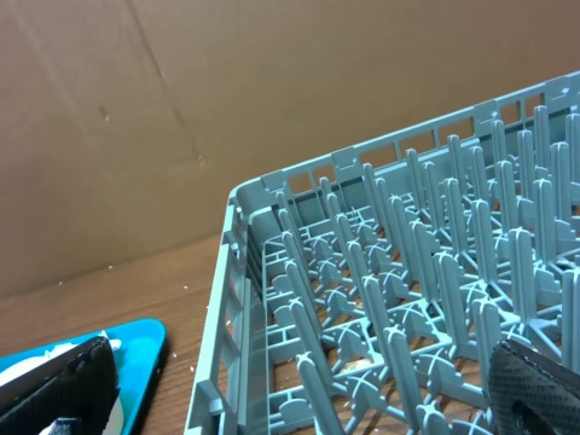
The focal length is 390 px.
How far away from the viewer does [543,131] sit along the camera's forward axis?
44.5 cm

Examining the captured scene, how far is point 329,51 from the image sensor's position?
532 millimetres

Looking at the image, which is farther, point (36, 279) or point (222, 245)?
point (36, 279)

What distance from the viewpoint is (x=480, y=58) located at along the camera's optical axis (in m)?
0.54

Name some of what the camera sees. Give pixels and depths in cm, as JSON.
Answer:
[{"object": "grey pegged rack", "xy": [425, 266], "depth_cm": 31.8}]

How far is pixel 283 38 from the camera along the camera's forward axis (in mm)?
524

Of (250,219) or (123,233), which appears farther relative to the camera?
(123,233)

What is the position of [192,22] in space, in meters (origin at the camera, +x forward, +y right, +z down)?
(0.515, -0.127, -0.256)

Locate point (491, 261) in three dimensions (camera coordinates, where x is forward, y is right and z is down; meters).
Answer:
(0.324, 0.169, 0.037)

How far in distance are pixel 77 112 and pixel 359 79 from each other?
40.5 cm

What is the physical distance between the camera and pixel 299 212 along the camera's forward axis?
52.3 centimetres

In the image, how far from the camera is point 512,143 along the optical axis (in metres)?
0.49

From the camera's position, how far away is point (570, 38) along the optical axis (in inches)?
20.61

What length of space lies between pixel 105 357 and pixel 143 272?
0.56 metres

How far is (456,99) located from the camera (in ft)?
1.84

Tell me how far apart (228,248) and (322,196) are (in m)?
0.20

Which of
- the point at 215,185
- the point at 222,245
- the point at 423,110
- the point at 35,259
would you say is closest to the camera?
the point at 222,245

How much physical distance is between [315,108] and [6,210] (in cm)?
51.7
